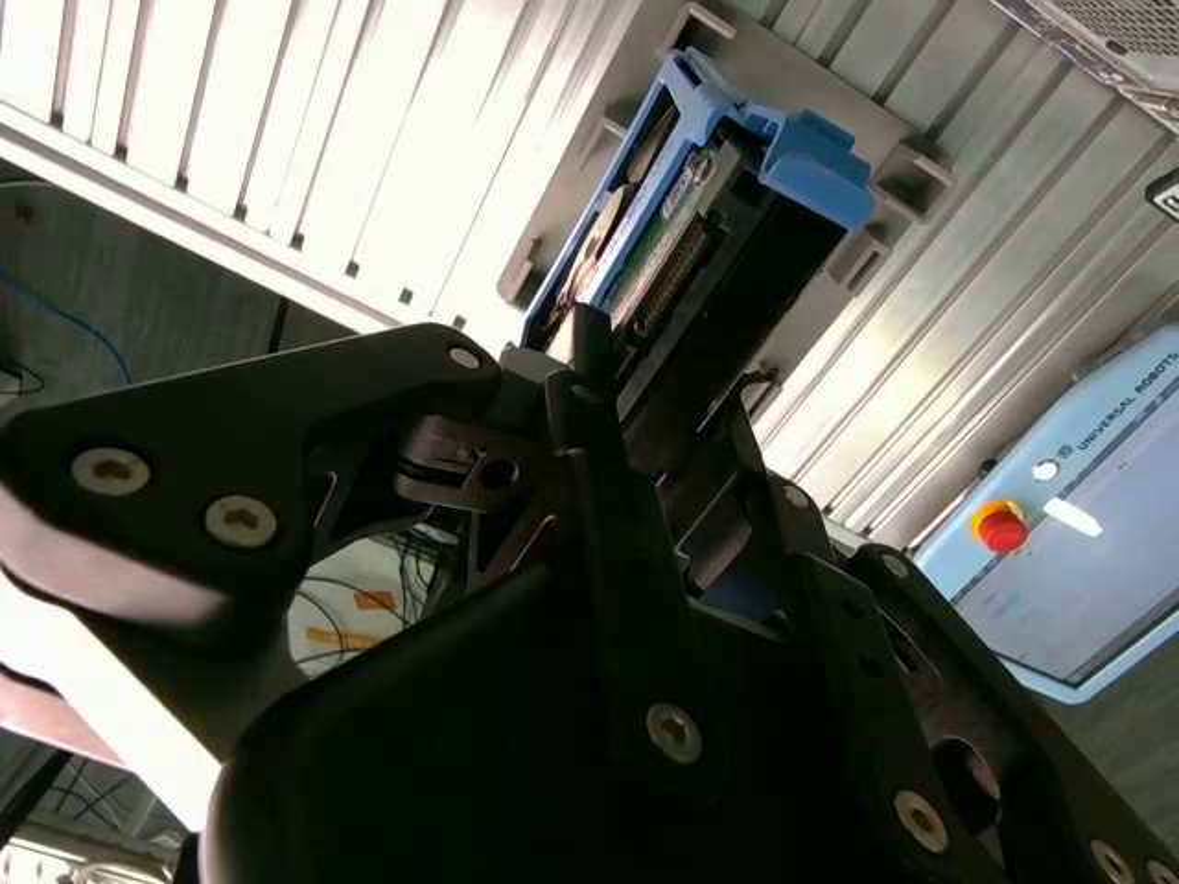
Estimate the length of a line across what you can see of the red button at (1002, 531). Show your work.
Physical span ≈ 3.1 cm
Edges: (986, 516), (1019, 548)
Apparent span = sqrt((1019 - 986)^2 + (548 - 516)^2) = 46 px
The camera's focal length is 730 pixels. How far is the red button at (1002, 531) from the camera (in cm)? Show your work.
Depth = focal length * physical span / apparent span = 730 * 3.1 / 46 = 49.2 cm
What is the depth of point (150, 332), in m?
1.463
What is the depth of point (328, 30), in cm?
41.8
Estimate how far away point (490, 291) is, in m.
0.497
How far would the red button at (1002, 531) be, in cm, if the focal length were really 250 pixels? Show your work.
Depth = focal length * physical span / apparent span = 250 * 3.1 / 46 = 16.8 cm
